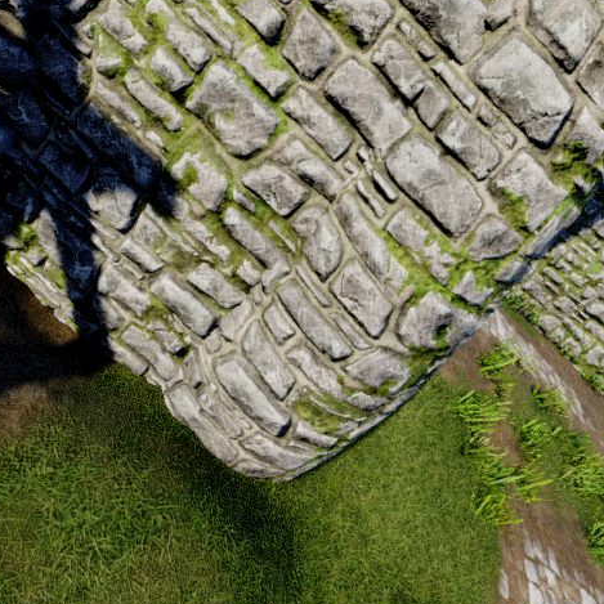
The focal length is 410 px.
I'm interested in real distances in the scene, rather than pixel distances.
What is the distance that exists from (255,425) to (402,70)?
3.11 meters

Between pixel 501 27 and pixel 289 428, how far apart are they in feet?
11.2

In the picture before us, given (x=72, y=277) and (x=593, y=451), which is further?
(x=593, y=451)

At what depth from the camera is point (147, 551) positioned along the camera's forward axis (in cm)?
295

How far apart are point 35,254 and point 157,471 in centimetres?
240

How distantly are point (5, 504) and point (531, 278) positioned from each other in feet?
40.0

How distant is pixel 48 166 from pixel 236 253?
5.89 ft

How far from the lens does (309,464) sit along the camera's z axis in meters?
4.22

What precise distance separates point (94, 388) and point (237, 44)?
10.5ft

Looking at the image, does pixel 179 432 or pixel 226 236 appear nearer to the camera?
pixel 226 236

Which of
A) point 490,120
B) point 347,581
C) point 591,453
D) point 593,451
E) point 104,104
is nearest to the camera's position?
point 490,120

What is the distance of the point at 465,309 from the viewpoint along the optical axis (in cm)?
320

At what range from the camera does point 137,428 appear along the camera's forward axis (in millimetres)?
3731

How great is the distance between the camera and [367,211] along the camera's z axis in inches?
117

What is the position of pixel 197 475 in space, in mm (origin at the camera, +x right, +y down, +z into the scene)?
(-926, 1522, 3704)

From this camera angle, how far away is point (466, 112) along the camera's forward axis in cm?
264

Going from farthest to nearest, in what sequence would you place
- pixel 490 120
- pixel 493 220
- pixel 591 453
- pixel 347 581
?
pixel 591 453, pixel 347 581, pixel 493 220, pixel 490 120

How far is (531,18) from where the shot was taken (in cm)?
242

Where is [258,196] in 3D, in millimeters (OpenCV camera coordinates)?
(-360, -866, 3302)

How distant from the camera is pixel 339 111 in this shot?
3002 millimetres

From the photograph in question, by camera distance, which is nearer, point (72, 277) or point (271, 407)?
point (271, 407)

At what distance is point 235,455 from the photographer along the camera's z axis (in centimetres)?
405

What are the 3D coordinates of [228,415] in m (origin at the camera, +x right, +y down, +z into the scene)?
(-0.68, 1.03, 3.85)
